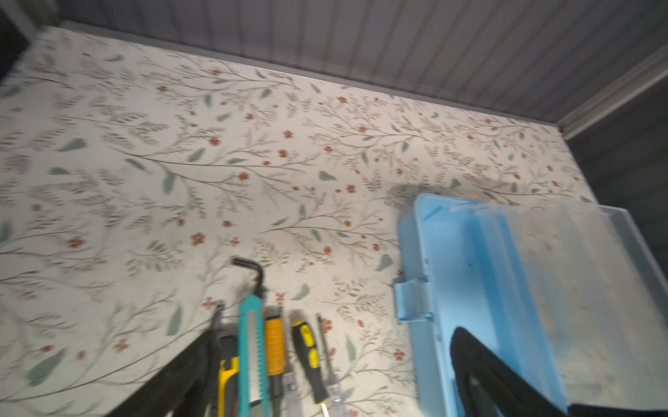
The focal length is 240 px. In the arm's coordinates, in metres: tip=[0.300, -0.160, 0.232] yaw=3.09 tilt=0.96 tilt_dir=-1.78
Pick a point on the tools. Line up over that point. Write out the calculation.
Tools: pixel (253, 346)
Going straight down, the gripper lands at: (292, 341)
Error right in the image ≈ -0.043 m
Error up in the image ≈ -0.004 m
Image right, in the arm's axes = (cos(yaw), sin(yaw)) = (cos(3.09), sin(3.09)) = (-0.999, 0.052)
Image up, in the arm's axes = (-sin(yaw), cos(yaw)) = (-0.052, -0.999)
Move = error right × image right + error up × image up = -0.043 × (-0.999, 0.052) + (-0.004) × (-0.052, -0.999) = (0.043, 0.002) m
Goal = tip + move = (0.300, -0.160) + (0.043, 0.002) = (0.343, -0.158) m
Length of the move = √(0.043² + 0.002²) = 0.043 m
Lined up before moving (within 0.02 m)? 0.043 ≥ 0.02, so no
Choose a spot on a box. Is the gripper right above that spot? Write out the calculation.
Box: pixel (451, 260)
Going straight down, the gripper lands at: (292, 341)
Error right in the image ≈ 0.252 m
Error up in the image ≈ 0.110 m
Image right, in the arm's axes = (cos(yaw), sin(yaw)) = (cos(3.09), sin(3.09)) = (-0.999, 0.052)
Image up, in the arm's axes = (-sin(yaw), cos(yaw)) = (-0.052, -0.999)
Move = error right × image right + error up × image up = 0.252 × (-0.999, 0.052) + 0.110 × (-0.052, -0.999) = (-0.257, -0.097) m
Goal = tip + move = (0.300, -0.160) + (-0.257, -0.097) = (0.043, -0.257) m
Length of the move = √((-0.257)² + (-0.097)²) = 0.275 m
Lined up (within 0.02 m)? 0.275 ≥ 0.02, so no
